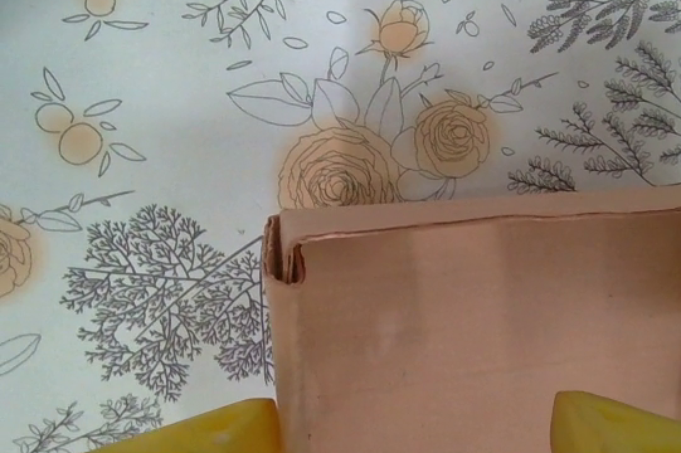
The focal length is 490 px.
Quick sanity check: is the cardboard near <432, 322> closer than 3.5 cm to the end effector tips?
No
